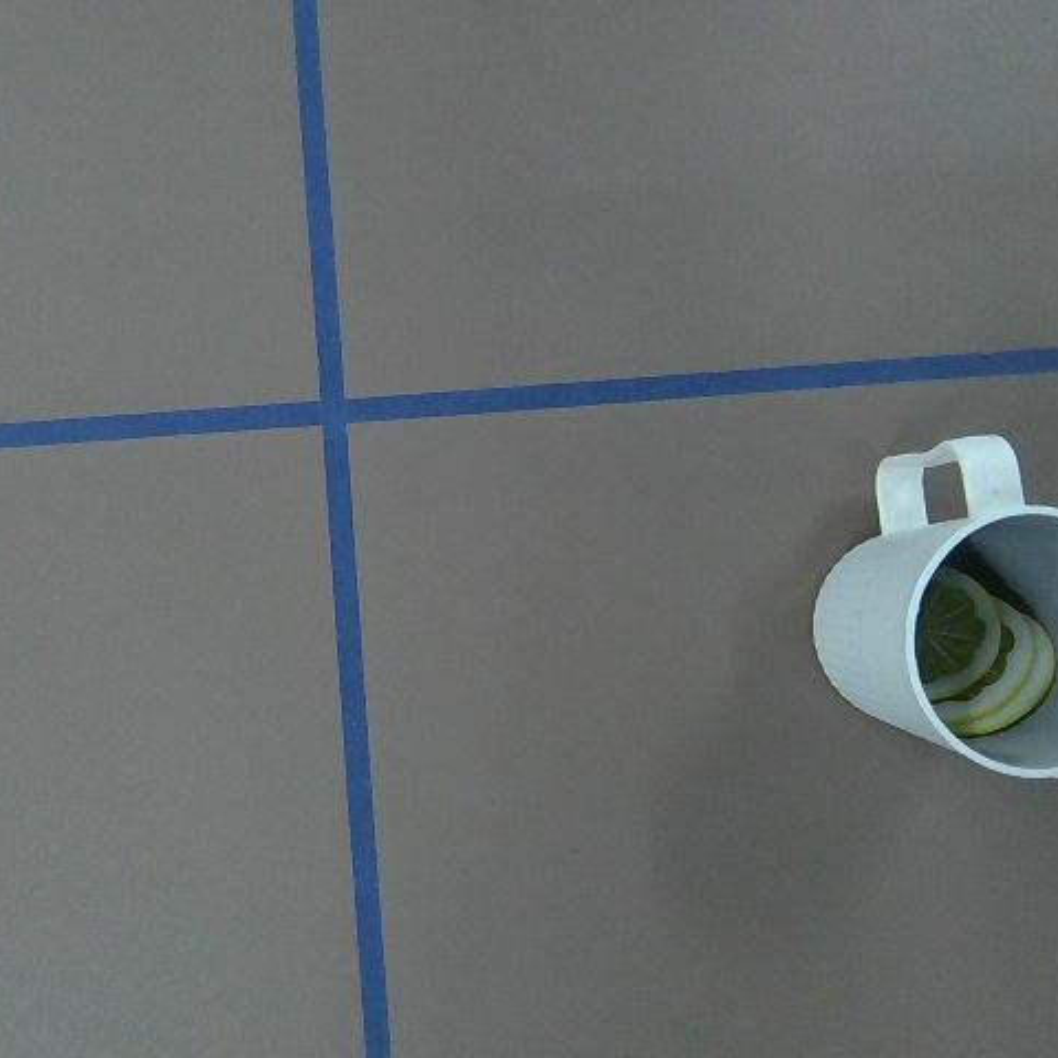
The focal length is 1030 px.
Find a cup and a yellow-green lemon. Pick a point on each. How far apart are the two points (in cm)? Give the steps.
Cup: pixel (871, 642), depth ≈ 34.7 cm
Yellow-green lemon: pixel (979, 651), depth ≈ 36.9 cm
Offset across the image ≈ 4.8 cm
Depth offset = 36.9 − 34.7 = 2.2 cm
Straight-line distance = √(offset across the image² + depth offset²) = √(4.8² + 2.2²) = 5.3 cm
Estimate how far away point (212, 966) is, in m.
0.401
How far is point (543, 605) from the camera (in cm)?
40.9
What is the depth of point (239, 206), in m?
0.417
